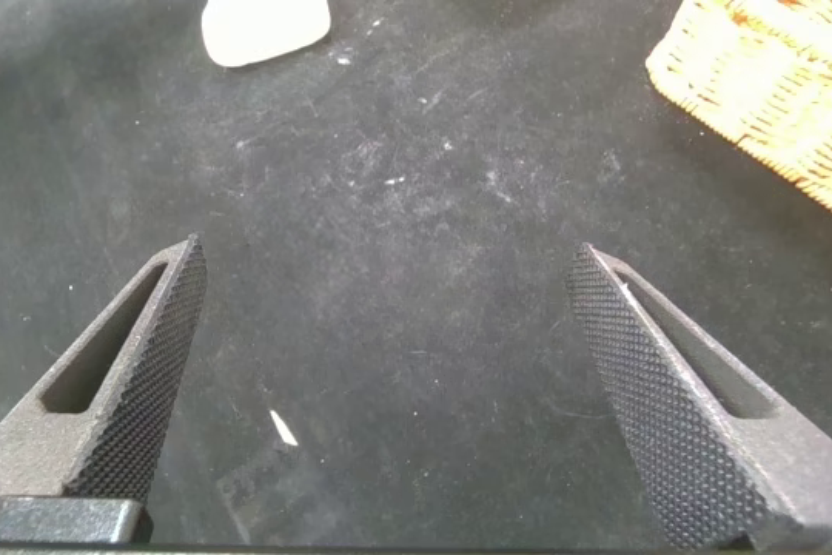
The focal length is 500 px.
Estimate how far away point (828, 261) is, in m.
0.23
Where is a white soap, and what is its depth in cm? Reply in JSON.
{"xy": [254, 30], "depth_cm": 33.3}
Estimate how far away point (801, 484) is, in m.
0.07
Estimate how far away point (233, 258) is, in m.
0.30
